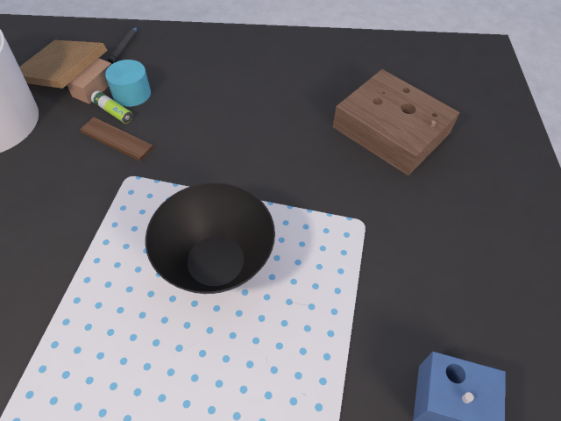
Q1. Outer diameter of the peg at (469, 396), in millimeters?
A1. 7

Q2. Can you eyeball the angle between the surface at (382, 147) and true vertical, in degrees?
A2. 0

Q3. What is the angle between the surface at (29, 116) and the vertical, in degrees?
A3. 3

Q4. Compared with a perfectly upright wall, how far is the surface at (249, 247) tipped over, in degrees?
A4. 34

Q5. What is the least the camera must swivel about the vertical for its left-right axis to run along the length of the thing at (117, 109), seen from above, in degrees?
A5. 38

